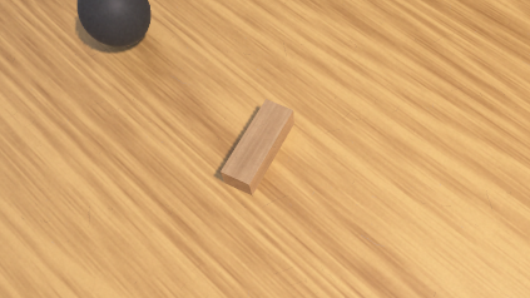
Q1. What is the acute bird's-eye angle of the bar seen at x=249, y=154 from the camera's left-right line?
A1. 62°

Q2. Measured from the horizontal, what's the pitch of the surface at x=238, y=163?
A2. 0°

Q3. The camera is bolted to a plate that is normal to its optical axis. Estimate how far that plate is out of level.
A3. 30°

